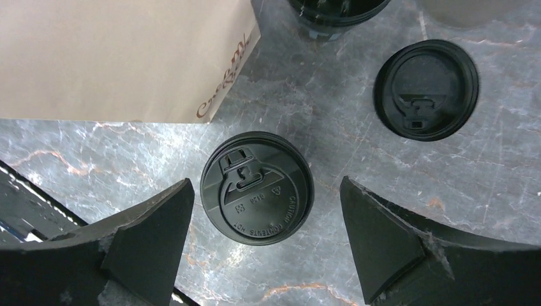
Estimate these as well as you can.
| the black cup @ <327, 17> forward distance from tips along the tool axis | 10.9 cm |
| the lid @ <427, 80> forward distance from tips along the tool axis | 14.0 cm |
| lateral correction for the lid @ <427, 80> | right |
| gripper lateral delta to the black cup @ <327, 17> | right: 4.1 cm |
